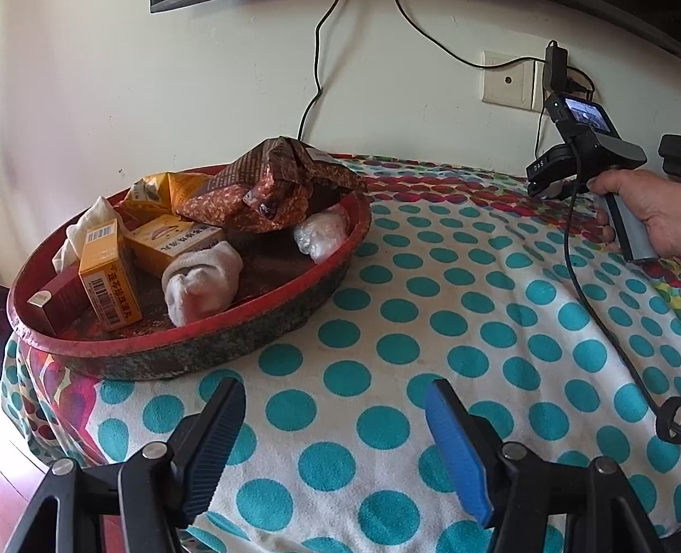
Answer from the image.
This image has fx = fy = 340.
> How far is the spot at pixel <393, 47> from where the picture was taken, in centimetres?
42.6 centimetres
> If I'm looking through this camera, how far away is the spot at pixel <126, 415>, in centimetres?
14.2 centimetres
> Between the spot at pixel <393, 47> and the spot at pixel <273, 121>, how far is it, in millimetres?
237 millimetres
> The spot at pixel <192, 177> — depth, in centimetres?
29.9 centimetres
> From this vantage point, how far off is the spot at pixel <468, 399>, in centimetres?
15.5 centimetres
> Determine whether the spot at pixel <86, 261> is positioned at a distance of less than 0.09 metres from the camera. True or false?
false
